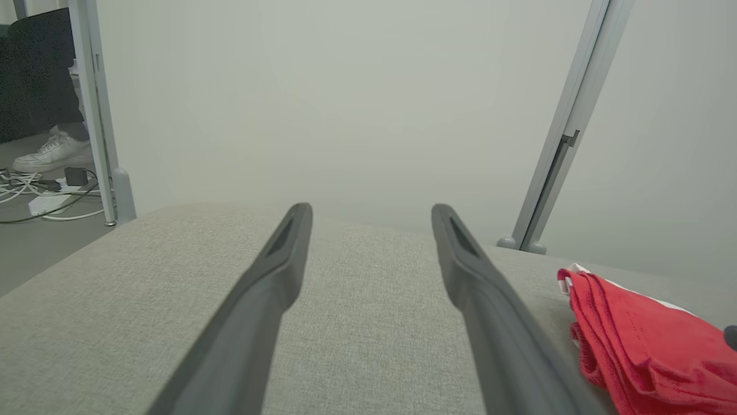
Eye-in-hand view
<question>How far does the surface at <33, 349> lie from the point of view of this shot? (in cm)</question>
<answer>Along the camera's viewing axis, the surface at <33, 349> is 22.8 centimetres out.</answer>
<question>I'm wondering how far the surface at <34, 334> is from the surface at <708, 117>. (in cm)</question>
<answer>Between the surface at <708, 117> and the surface at <34, 334>, the distance is 100.0 centimetres.</answer>
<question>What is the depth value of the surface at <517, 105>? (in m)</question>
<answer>The surface at <517, 105> is at a depth of 0.599 metres.</answer>
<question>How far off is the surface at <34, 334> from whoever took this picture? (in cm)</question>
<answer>The distance between the lens and the surface at <34, 334> is 24.0 centimetres.</answer>
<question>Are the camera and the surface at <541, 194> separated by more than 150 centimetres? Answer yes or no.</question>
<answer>no</answer>
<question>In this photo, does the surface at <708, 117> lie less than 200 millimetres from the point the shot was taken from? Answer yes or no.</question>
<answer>no</answer>
